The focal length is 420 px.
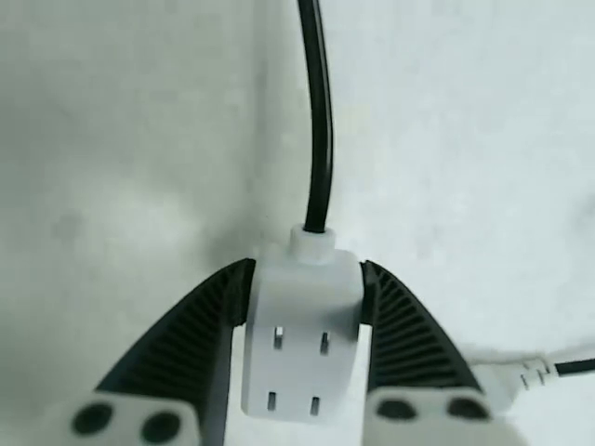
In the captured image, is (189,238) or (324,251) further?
(189,238)

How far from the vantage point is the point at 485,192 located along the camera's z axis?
0.151m

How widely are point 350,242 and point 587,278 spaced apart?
94mm

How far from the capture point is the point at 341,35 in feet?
0.425

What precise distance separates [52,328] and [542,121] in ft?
0.675

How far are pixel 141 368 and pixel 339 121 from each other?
0.314 feet

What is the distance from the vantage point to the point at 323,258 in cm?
12.3

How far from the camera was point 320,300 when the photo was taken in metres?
0.115

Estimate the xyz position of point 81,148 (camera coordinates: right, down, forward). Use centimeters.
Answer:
(-7.6, -2.5, 15.2)

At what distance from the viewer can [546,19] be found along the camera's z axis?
124 millimetres

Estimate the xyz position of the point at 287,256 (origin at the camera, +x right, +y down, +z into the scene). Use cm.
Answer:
(-0.1, 1.2, 12.5)

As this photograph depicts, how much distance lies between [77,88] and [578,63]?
0.159 m

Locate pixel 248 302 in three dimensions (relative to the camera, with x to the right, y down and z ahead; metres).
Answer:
(-0.013, 0.025, 0.125)

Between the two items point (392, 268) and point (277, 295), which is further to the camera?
point (392, 268)

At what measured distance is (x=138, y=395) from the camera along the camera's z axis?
8.2 cm

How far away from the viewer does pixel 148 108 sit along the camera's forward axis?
0.146 m

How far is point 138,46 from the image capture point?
0.133m

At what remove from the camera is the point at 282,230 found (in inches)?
6.41

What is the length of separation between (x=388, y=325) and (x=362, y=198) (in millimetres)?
62

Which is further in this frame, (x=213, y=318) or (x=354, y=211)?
(x=354, y=211)

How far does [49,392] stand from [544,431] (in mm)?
229
